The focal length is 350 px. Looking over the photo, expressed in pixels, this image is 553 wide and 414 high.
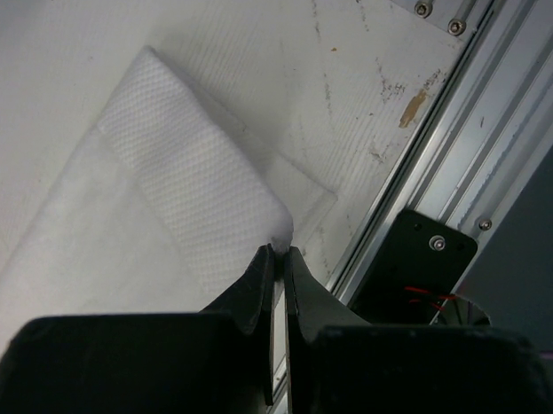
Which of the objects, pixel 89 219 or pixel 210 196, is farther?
pixel 89 219

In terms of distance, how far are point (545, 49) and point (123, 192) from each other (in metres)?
0.34

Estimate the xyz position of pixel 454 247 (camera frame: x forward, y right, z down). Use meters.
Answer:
(0.286, 0.149, 0.034)

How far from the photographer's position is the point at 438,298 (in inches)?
11.73

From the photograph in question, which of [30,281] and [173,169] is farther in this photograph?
[30,281]

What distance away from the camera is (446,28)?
262 mm

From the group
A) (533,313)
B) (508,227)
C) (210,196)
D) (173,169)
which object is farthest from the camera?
(533,313)

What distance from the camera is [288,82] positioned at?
10.45 inches

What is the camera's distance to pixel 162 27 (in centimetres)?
25.9

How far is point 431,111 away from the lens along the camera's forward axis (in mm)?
267

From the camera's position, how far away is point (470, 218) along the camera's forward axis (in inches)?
11.04

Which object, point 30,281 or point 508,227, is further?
point 30,281

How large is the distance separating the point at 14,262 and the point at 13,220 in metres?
0.04

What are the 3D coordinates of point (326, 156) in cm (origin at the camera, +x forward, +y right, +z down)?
(27.8, 4.0, -4.0)

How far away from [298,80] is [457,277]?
21.0cm

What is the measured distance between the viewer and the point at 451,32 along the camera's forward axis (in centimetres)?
26.2

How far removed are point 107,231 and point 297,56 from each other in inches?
8.36

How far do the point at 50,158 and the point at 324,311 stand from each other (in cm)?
29.3

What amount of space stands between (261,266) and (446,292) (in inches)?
9.50

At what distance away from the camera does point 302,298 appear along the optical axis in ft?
0.29

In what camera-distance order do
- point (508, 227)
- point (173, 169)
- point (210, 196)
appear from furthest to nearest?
point (508, 227)
point (173, 169)
point (210, 196)

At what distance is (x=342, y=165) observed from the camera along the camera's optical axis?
0.917 feet

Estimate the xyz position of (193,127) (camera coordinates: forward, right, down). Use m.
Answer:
(0.246, -0.058, -0.056)
